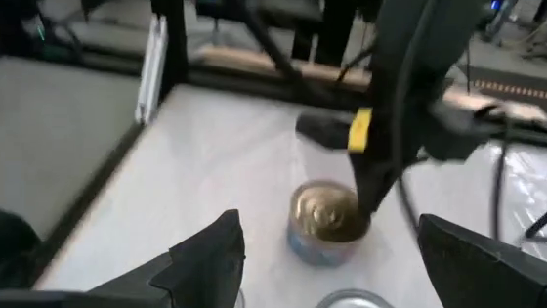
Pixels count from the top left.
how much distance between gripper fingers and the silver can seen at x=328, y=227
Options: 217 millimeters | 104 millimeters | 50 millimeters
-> 217 millimeters
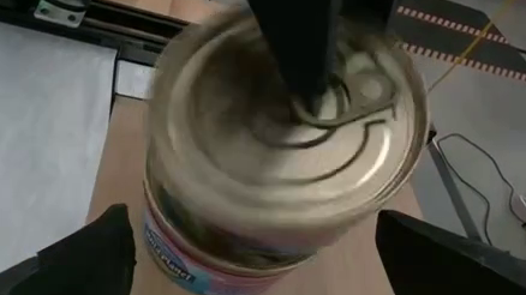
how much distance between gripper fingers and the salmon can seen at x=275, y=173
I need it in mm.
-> 17 millimeters
